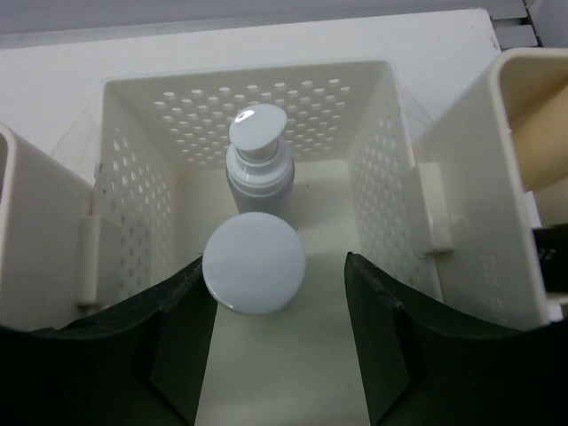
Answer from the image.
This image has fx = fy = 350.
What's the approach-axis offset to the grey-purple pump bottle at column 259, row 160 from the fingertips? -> 15 millimeters
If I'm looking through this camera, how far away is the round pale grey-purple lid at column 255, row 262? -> 99 millimeters
